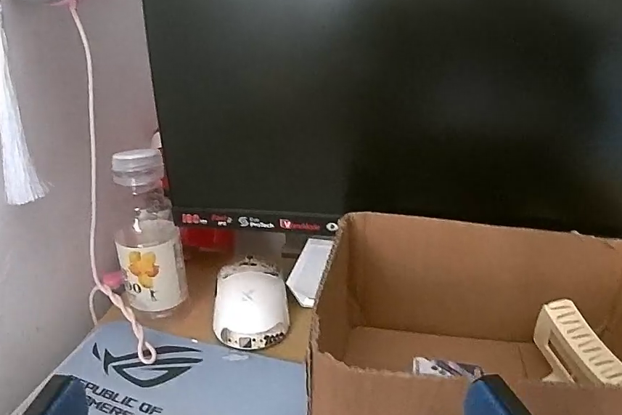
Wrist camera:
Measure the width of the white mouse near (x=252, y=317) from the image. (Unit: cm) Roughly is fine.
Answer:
6 centimetres.
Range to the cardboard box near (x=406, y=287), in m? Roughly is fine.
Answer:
0.32 metres.
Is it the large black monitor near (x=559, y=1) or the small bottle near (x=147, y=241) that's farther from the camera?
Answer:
The small bottle.
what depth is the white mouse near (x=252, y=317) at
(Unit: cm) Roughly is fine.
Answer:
35 centimetres.
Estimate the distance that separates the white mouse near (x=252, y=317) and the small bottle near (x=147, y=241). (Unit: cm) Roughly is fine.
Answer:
10 centimetres.
